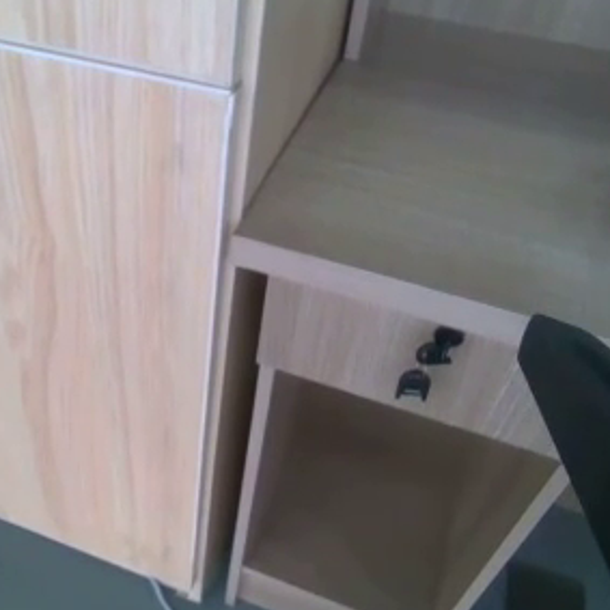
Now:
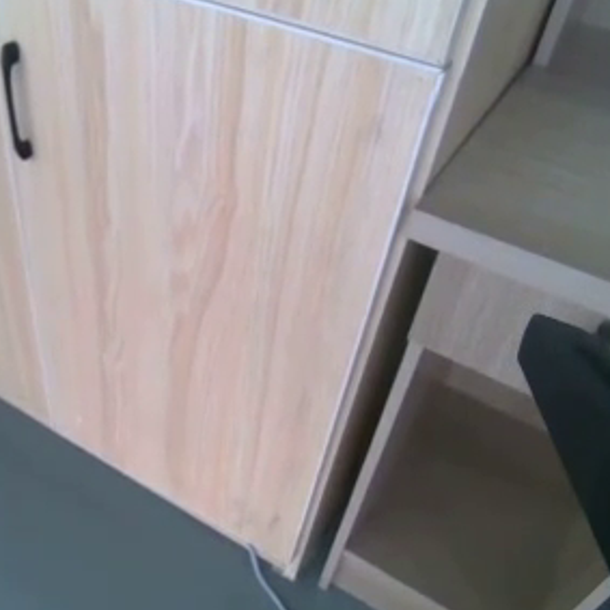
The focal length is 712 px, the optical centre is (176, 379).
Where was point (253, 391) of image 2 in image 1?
[115, 430]
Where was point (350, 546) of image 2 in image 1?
[247, 563]
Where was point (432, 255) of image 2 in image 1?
[262, 280]
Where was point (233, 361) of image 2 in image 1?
[89, 403]
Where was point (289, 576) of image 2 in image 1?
[195, 599]
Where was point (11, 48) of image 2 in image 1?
out of view
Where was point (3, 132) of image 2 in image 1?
out of view
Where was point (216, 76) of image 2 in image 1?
[3, 116]
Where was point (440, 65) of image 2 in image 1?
[229, 87]
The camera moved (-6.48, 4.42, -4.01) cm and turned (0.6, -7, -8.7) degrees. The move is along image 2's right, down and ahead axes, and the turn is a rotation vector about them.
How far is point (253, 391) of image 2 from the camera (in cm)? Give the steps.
In image 1: (115, 430)
Lens distortion: small
With the camera's turn undone = (115, 430) rotated by (-0.6, 7, 8.7) degrees = (194, 434)
Parallax in x = 194 - 253 = -59 px
Pixels from centre = 194 - 176 = 18 px
Depth = (focal length * move right - pixels from centre * move ahead) / parallax = (712 * (-6.48) - 18 * (-4.01)) / (-59) = (-4613.76 - (-72.18)) / (-59) = -4541.58 / (-59) = 77.0 cm
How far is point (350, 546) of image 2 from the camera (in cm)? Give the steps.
In image 1: (247, 563)
Lens distortion: small
With the camera's turn undone = (247, 563) rotated by (-0.6, 7, 8.7) degrees = (306, 590)
Parallax in x = 306 - 350 = -44 px
Pixels from centre = 306 - 176 = 130 px
Depth = (focal length * move right - pixels from centre * move ahead) / parallax = (712 * (-6.48) - 130 * (-4.01)) / (-44) = (-4613.76 - (-521.3)) / (-44) = -4092.46 / (-44) = 93.0 cm
